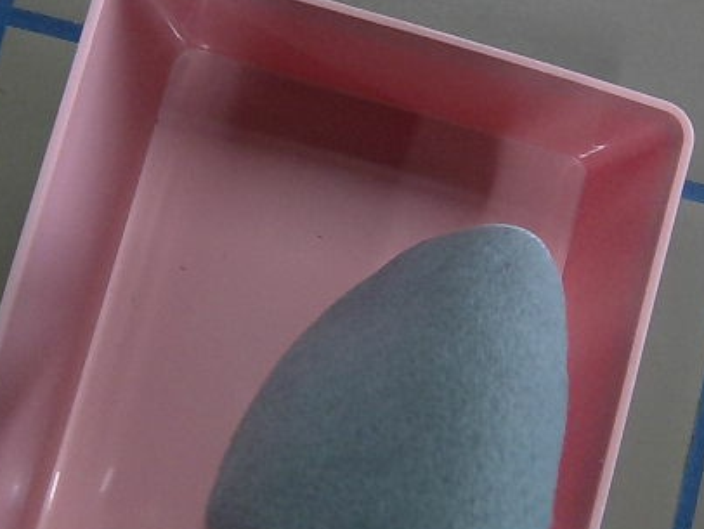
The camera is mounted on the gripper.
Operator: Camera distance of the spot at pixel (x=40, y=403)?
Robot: About 36.8 centimetres from the camera.
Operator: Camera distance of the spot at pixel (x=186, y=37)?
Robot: About 39.2 centimetres from the camera.
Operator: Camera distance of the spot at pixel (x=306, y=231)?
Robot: About 41.4 centimetres from the camera.
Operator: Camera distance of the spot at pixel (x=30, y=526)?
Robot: About 40.1 centimetres from the camera.
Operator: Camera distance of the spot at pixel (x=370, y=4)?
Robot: About 41.7 centimetres from the camera.
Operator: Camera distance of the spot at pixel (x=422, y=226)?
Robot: About 41.6 centimetres from the camera.
